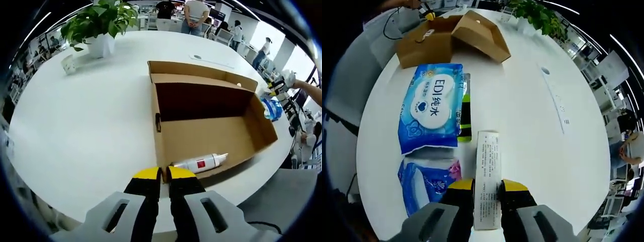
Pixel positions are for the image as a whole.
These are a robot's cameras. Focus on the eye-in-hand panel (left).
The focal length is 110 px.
Quick one: depth of the red label located at [199, 163] (m)? Number only.
Answer: 0.172
whats closer to the camera pixel [162, 65] or pixel [170, 140]
Answer: pixel [170, 140]
please estimate depth for pixel [105, 51]
In m, please. Number only.
Answer: 0.361
